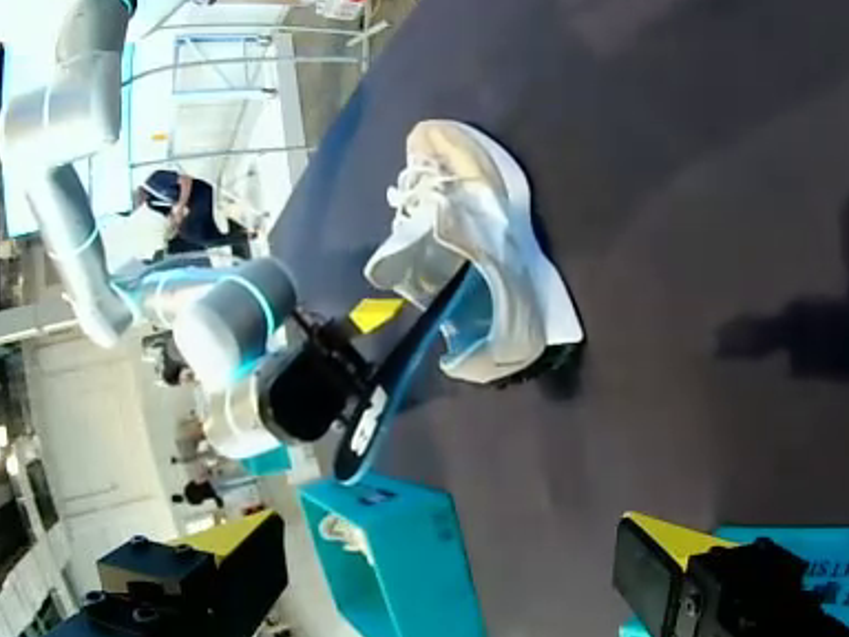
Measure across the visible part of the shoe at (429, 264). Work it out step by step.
Real span ≈ 15.2 cm
Edge pixels: (374, 285), (531, 226)
Apparent span = √((531 - 374)² + (285 - 226)²) = 168 px
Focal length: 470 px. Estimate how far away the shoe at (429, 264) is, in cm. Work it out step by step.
Distance = focal length · real span / apparent span = 470 · 15.2 / 168 = 42.5 cm
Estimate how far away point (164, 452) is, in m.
6.096
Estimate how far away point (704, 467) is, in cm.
32.2
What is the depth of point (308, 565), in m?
5.104
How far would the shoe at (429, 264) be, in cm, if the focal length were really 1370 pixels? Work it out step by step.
Distance = focal length · real span / apparent span = 1370 · 15.2 / 168 = 124.0 cm
